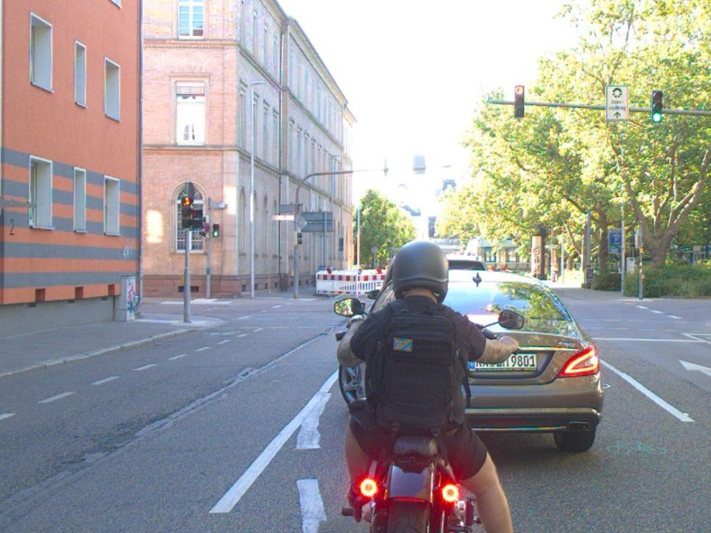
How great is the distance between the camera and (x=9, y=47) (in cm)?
2275

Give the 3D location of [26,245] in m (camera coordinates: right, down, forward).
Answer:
(-6.44, -0.40, 23.62)

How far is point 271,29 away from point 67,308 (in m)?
33.3

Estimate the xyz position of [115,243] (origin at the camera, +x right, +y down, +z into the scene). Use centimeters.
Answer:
(-594, -54, 2968)

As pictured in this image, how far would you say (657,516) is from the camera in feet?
24.9

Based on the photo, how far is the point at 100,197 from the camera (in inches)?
1121

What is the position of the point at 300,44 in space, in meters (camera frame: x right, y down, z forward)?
(-3.03, -11.89, 65.68)

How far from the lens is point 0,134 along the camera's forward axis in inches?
886

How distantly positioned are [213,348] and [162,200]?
2762 cm

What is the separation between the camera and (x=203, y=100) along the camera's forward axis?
49.5m

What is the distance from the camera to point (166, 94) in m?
49.1

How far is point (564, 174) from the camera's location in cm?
6898

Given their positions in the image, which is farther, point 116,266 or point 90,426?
point 116,266

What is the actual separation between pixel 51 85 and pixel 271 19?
33486 mm

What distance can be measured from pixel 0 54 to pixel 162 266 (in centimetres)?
2699

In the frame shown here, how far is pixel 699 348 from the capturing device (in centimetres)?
2165

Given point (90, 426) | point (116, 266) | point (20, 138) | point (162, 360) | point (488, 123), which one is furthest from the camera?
point (488, 123)

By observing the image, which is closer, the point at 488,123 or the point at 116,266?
the point at 116,266

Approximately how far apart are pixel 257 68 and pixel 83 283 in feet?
91.7

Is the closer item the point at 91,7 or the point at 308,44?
the point at 91,7

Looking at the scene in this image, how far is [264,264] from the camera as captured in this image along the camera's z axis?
55.9m

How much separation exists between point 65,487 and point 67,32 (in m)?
19.2

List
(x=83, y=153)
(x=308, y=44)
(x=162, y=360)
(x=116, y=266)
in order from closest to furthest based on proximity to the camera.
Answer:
(x=162, y=360) < (x=83, y=153) < (x=116, y=266) < (x=308, y=44)
